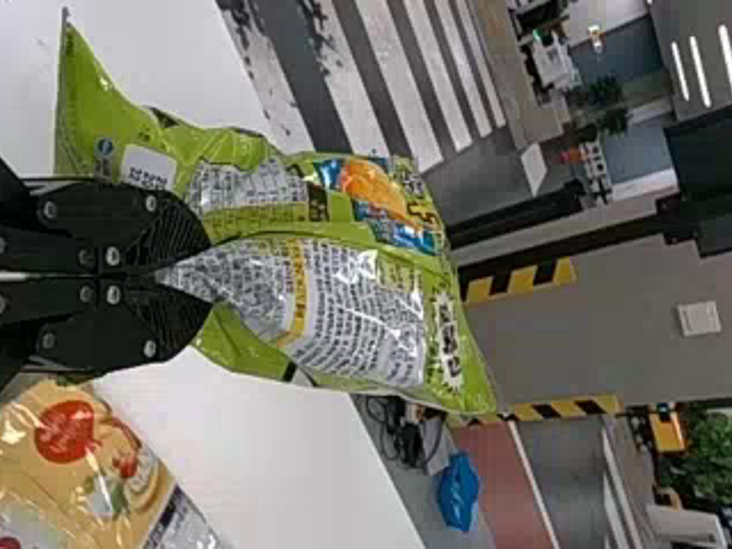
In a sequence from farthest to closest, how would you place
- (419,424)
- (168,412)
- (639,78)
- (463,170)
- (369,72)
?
1. (639,78)
2. (463,170)
3. (369,72)
4. (419,424)
5. (168,412)

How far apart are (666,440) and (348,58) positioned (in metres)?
8.165

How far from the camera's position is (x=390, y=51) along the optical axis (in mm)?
3113

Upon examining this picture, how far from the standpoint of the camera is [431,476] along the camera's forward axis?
2.209m

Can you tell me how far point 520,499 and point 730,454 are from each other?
7.533 m

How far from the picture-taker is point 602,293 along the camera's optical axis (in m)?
1.982

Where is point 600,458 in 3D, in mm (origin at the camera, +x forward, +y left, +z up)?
(5920, -2805, -2207)

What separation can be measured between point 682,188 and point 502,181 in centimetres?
395.2

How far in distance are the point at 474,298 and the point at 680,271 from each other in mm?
787

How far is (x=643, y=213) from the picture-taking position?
226.6 centimetres

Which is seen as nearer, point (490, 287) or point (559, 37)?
point (490, 287)

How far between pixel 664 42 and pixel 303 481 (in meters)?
13.941

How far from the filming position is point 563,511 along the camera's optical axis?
13.397ft

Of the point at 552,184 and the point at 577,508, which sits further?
the point at 552,184

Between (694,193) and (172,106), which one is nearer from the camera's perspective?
(172,106)

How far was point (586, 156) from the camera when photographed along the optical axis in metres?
12.889

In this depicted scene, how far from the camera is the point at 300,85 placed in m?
2.097

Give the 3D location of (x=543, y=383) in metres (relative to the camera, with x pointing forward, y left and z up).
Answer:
(2.198, -0.784, -0.482)

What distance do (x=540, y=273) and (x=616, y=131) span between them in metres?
12.749

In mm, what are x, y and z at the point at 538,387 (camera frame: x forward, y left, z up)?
(2213, -769, -505)

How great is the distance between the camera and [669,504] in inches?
316.91

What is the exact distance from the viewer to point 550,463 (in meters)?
4.065

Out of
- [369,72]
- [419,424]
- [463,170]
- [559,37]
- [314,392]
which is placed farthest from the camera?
[559,37]
